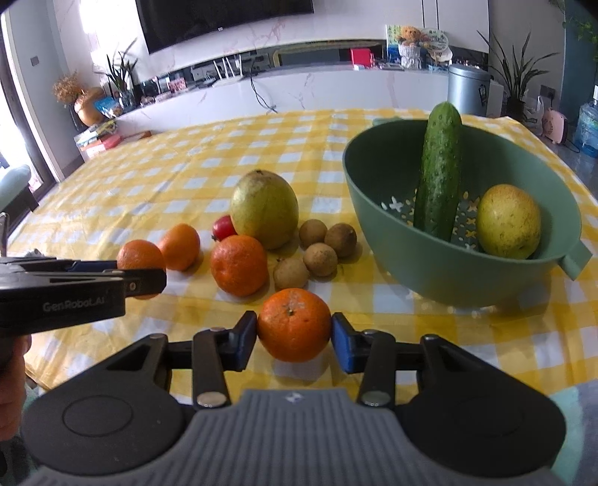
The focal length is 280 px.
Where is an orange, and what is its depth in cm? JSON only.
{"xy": [293, 321], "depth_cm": 12.7}
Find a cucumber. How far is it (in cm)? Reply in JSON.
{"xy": [437, 199], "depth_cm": 19.8}
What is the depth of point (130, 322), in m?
0.216
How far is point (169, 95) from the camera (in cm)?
168.5
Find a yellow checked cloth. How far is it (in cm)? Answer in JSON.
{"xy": [142, 188], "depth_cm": 39.7}
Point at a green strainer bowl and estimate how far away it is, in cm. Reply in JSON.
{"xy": [455, 274], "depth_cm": 13.2}
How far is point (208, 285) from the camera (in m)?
0.233
